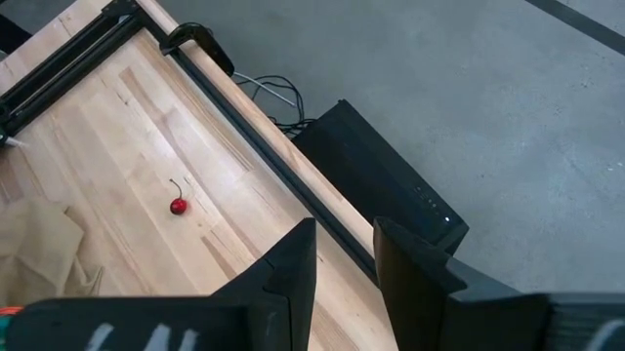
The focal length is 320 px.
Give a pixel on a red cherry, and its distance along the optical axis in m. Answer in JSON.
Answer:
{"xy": [178, 206], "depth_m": 0.455}

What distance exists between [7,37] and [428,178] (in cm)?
141.7

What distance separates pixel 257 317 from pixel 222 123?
1.593 ft

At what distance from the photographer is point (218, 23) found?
1.754 meters

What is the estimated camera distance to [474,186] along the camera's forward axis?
1233 mm

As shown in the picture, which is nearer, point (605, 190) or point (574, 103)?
point (605, 190)

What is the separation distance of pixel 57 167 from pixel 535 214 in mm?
1407

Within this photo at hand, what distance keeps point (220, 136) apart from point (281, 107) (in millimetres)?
1062

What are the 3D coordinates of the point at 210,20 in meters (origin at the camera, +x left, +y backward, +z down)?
(0.608, -1.772, -0.879)

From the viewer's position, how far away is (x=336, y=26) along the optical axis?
5.236ft

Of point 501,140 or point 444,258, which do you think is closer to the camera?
point 444,258

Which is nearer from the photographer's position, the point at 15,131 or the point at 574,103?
the point at 15,131

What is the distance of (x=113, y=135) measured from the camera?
528 mm

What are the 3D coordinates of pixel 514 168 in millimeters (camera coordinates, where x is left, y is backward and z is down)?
(-766, -1226, -32)

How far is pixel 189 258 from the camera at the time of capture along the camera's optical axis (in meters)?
0.438

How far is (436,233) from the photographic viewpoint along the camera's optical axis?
72.2 centimetres

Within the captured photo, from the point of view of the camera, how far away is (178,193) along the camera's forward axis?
471 millimetres

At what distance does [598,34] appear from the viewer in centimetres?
132.2
